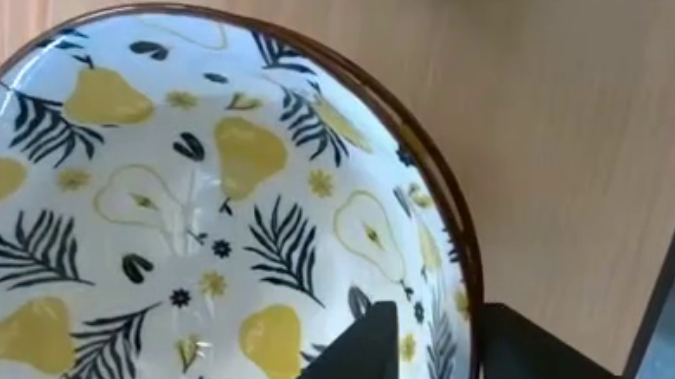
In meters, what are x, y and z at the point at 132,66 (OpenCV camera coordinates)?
(-0.042, -0.025, 0.124)

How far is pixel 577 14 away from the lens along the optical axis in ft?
0.501

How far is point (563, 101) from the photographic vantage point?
0.157 meters

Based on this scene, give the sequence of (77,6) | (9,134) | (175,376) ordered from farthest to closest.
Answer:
(77,6)
(175,376)
(9,134)

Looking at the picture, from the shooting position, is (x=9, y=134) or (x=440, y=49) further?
(x=440, y=49)

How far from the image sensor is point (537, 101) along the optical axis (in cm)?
15.9

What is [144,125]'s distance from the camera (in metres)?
0.139

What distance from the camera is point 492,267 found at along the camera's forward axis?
6.68 inches

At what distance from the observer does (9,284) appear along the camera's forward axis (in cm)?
13.8

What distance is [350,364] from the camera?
7.5cm

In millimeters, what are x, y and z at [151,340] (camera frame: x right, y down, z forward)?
(-49, 40, 152)

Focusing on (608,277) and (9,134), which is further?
(608,277)

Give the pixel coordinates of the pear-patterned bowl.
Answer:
[205,231]

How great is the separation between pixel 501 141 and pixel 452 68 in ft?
0.083

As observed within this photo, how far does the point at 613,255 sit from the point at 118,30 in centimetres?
14.2

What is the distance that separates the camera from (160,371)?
150mm

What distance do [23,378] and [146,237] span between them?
43 millimetres
